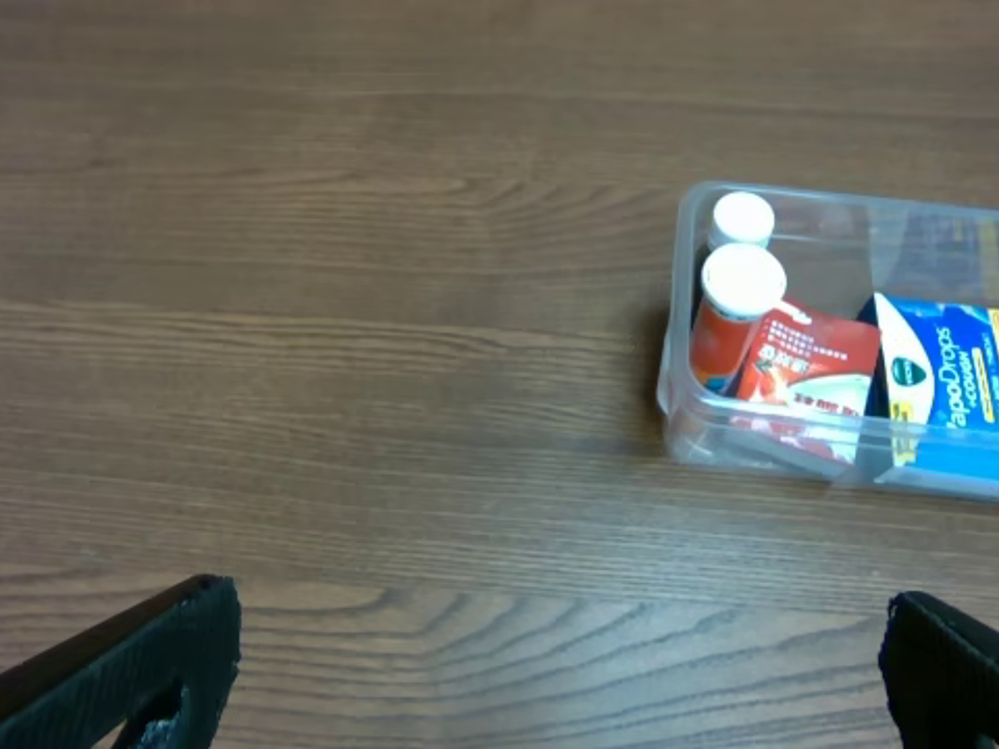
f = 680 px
Query: sideways offset the red packet vs gripper
Report lengths in centimeters.
Result: 14.3 cm to the right
Query: How much distance separates the camera from the red packet in centimeters?
Result: about 38.0 cm
